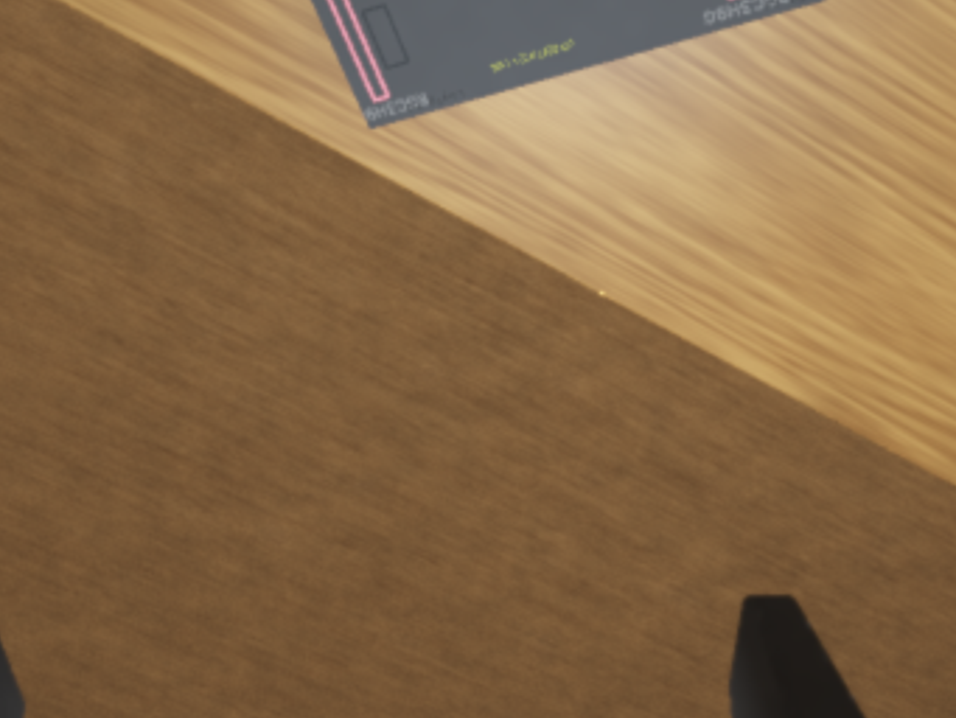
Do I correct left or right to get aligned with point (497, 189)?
right
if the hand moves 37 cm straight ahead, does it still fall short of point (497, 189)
no
